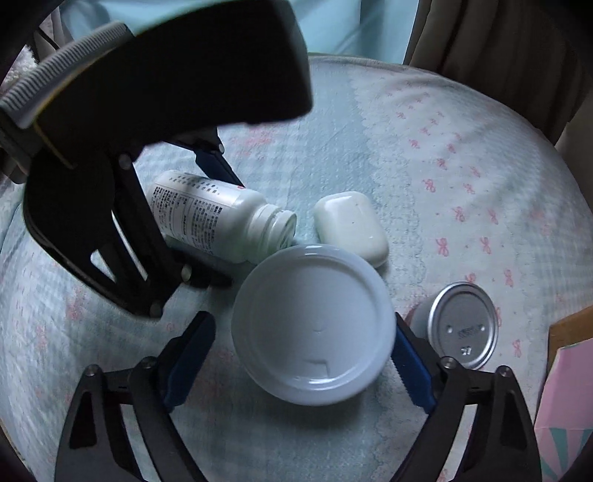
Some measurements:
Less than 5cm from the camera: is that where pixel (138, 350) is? no
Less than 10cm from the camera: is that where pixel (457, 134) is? no
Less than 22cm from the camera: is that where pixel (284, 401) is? yes
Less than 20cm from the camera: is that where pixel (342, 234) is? yes
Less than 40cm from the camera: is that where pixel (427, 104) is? yes
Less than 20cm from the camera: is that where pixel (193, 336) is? yes
